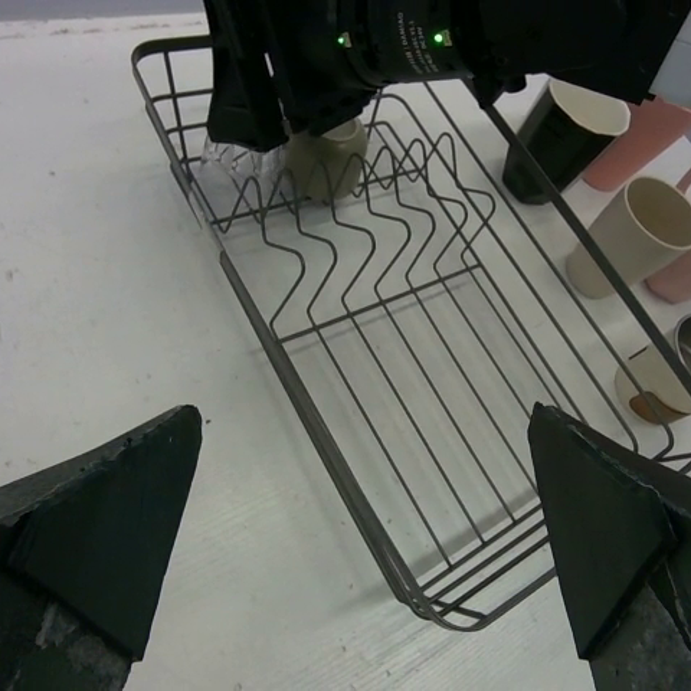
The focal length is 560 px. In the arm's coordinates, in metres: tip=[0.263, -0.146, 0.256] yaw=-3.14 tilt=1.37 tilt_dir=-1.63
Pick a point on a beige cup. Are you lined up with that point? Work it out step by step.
Beige cup: pixel (638, 248)
Spot straight below the gripper: (257, 574)
Offset right in the image: about 0.275 m
Offset up in the image: about 0.257 m
Image right, in the arm's axes = (cos(yaw), sin(yaw)) = (cos(-3.14), sin(-3.14)) = (-1.000, -0.002)
Image up, in the arm's axes = (-sin(yaw), cos(yaw)) = (0.002, -1.000)
Move = offset right * image right + offset up * image up = 0.275 * (-1.000, -0.002) + 0.257 * (0.002, -1.000) = (-0.274, -0.258) m
New position = tip + move = (0.263, -0.146) + (-0.274, -0.258) = (-0.011, -0.404) m
Length of the move = sqrt((-0.274)^2 + (-0.258)^2) = 0.376 m
Lined up (within 0.02 m)? 0.376 >= 0.02, so no
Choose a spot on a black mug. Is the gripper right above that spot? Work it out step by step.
Black mug: pixel (569, 128)
Spot straight below the gripper: (257, 574)
Offset right in the image: about 0.213 m
Offset up in the image: about 0.358 m
Image right, in the arm's axes = (cos(yaw), sin(yaw)) = (cos(-3.14), sin(-3.14)) = (-1.000, -0.002)
Image up, in the arm's axes = (-sin(yaw), cos(yaw)) = (0.002, -1.000)
Move = offset right * image right + offset up * image up = 0.213 * (-1.000, -0.002) + 0.358 * (0.002, -1.000) = (-0.212, -0.358) m
New position = tip + move = (0.263, -0.146) + (-0.212, -0.358) = (0.051, -0.504) m
Length of the move = sqrt((-0.212)^2 + (-0.358)^2) = 0.416 m
Lined up (within 0.02 m)? 0.416 >= 0.02, so no
